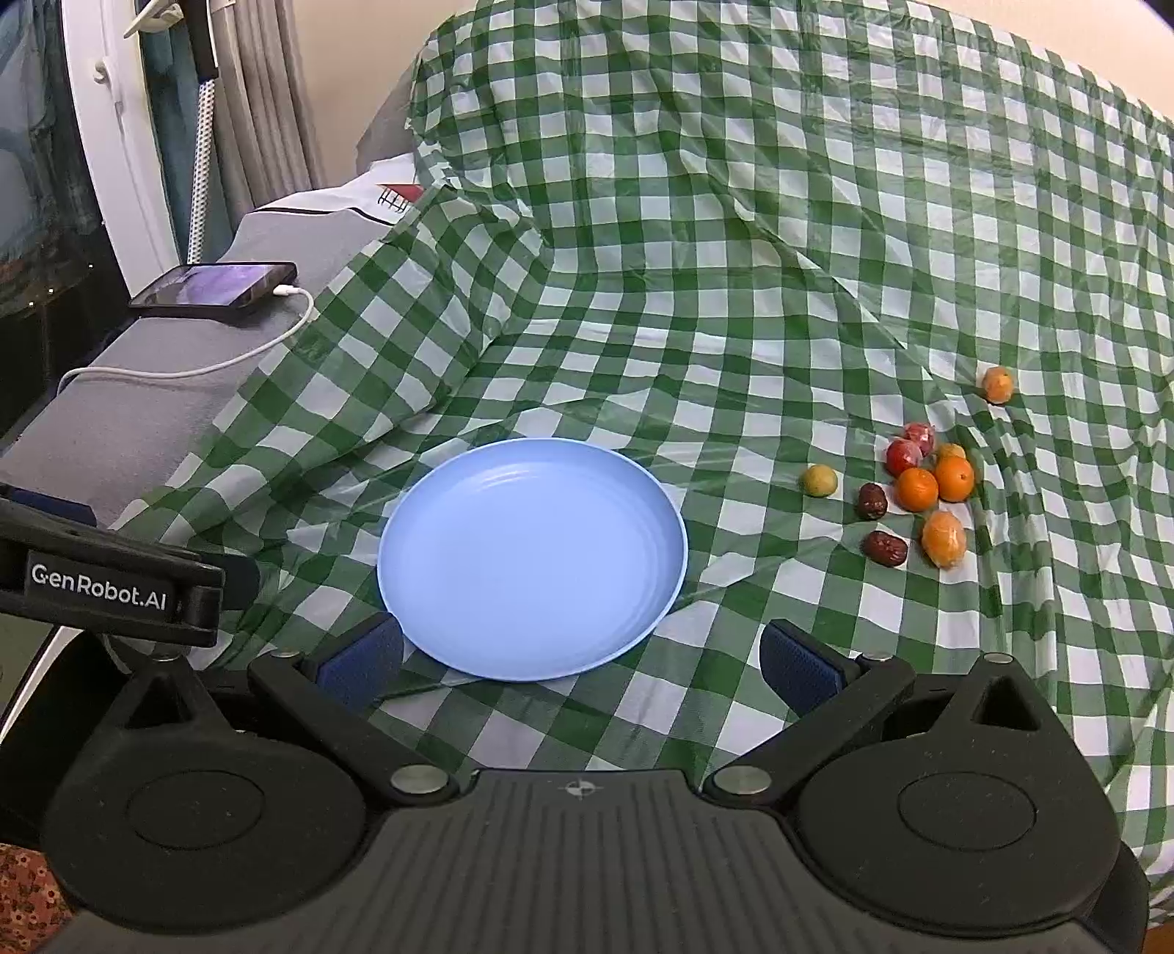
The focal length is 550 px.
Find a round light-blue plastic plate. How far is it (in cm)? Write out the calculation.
Position in the image: (532, 558)
Opposite edges: (376, 560), (687, 560)
Apparent size = 687 − 376 = 311 px
True size ≈ 19.9 cm
Depth = focal length × true size ÷ apparent size = 550 × 19.9 ÷ 311 = 35.2 cm
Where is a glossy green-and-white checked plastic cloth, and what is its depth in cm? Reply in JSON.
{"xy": [734, 257], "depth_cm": 53.8}
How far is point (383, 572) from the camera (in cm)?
32.8
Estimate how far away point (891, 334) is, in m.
0.466
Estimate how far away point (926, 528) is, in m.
0.348
